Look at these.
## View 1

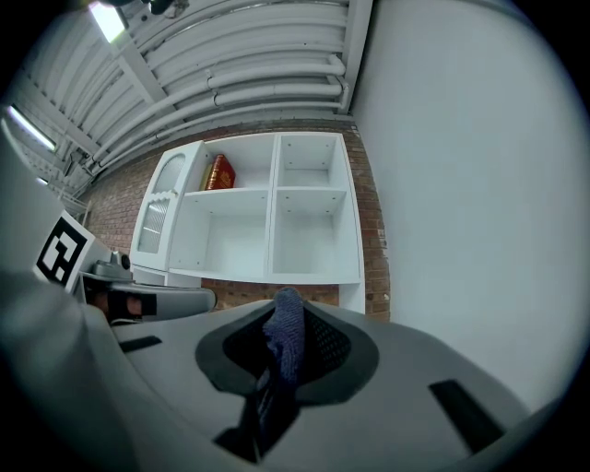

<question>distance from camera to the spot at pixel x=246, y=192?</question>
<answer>49.7 centimeters</answer>
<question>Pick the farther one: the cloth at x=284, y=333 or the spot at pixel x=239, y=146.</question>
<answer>the spot at pixel x=239, y=146</answer>
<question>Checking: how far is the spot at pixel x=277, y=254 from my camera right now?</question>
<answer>50.2 centimeters</answer>
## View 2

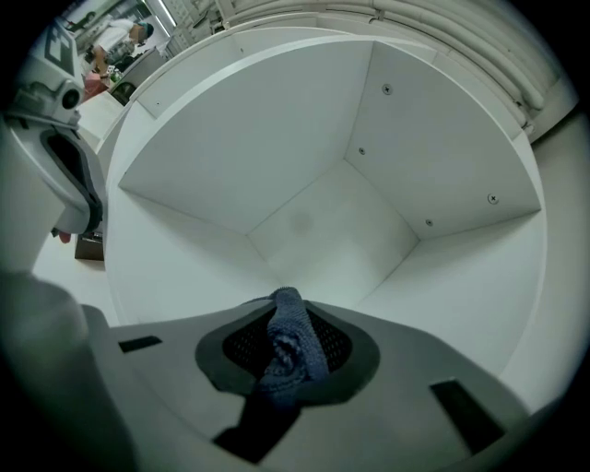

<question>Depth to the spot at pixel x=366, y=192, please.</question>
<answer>27.7 centimeters</answer>
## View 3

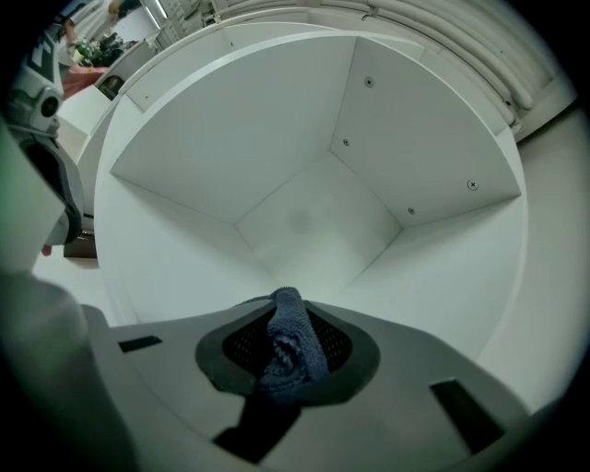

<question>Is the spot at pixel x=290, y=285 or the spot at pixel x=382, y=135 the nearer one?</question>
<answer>the spot at pixel x=382, y=135</answer>
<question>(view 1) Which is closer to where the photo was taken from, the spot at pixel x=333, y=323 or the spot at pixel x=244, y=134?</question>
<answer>the spot at pixel x=333, y=323</answer>
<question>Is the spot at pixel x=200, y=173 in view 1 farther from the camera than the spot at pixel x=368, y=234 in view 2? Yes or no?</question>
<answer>yes</answer>
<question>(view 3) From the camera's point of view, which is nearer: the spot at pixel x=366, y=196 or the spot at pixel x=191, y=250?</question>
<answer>the spot at pixel x=191, y=250</answer>
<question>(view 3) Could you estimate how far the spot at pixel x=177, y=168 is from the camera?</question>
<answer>10.5 centimeters</answer>
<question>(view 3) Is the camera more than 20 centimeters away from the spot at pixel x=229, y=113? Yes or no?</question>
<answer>no</answer>
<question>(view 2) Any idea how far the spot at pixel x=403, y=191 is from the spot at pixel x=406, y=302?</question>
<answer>19.1 centimeters</answer>
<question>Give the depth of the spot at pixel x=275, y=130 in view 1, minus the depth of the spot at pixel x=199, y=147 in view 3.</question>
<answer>89.0 centimeters</answer>
